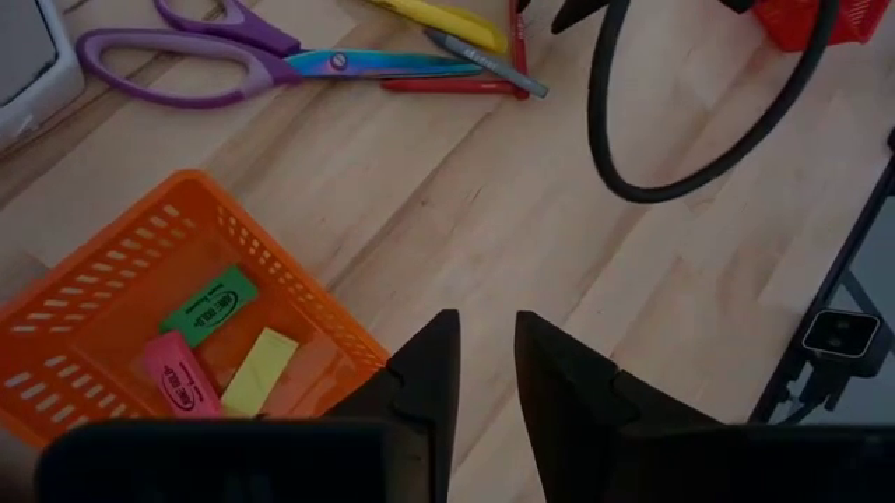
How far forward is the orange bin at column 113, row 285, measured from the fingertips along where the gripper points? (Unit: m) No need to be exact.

0.10 meters

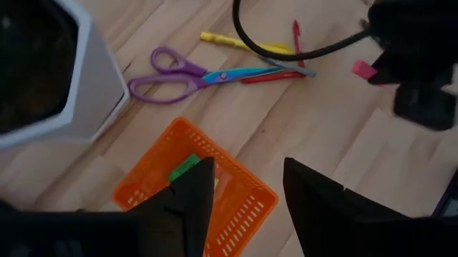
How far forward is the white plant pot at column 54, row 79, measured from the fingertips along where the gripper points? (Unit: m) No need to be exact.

0.08 meters

